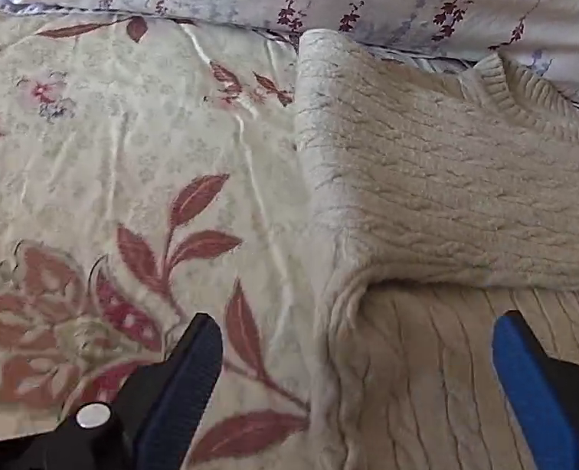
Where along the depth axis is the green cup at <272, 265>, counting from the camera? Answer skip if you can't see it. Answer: skip
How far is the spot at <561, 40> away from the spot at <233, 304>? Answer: about 29.6 cm
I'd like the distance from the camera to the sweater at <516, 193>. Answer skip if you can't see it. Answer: about 21.8 cm
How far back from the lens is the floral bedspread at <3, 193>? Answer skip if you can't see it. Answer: about 18.0 cm
